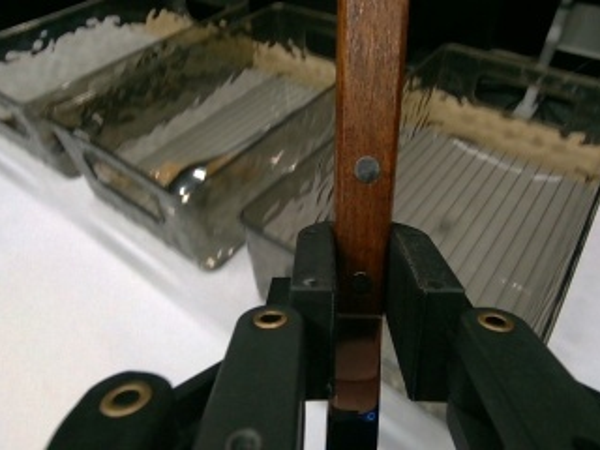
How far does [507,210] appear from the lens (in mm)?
308

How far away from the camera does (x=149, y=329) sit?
0.862 feet

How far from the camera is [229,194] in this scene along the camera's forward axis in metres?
0.265

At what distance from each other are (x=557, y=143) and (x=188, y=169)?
308 millimetres

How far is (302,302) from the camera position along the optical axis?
2.79 inches

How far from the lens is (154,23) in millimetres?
533

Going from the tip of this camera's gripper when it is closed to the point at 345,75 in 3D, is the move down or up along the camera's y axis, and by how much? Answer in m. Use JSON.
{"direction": "up", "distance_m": 0.037}

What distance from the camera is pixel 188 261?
0.298 m

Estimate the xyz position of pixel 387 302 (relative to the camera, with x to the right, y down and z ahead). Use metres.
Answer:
(0.020, 0.018, 0.092)

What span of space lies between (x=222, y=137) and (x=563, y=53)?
1707mm

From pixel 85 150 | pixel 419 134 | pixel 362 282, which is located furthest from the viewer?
pixel 419 134

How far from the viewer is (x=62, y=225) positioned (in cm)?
33.3

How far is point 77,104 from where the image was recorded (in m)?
0.333

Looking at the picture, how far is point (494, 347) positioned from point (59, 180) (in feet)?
1.316

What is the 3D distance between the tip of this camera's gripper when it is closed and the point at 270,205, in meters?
0.129

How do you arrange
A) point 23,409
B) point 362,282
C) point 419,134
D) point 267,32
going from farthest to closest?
1. point 267,32
2. point 419,134
3. point 23,409
4. point 362,282

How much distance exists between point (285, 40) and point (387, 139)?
412 millimetres

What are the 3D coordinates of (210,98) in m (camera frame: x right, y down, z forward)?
(-0.090, -0.129, 0.418)

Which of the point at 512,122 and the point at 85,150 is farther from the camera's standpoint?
the point at 512,122

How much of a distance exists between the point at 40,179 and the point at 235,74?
210 mm

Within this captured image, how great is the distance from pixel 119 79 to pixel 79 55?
0.167 meters

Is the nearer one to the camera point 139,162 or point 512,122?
point 512,122

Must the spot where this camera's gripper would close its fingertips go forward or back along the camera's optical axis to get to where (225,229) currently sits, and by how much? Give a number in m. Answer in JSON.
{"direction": "forward", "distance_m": 0.167}

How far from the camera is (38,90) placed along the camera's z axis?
0.458 meters

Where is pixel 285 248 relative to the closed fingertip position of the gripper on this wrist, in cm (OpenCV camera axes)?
(-2.1, 0.5, 8.9)

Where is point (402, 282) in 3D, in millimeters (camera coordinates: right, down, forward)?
(21, 12, 82)

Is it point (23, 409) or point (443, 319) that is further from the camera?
point (23, 409)
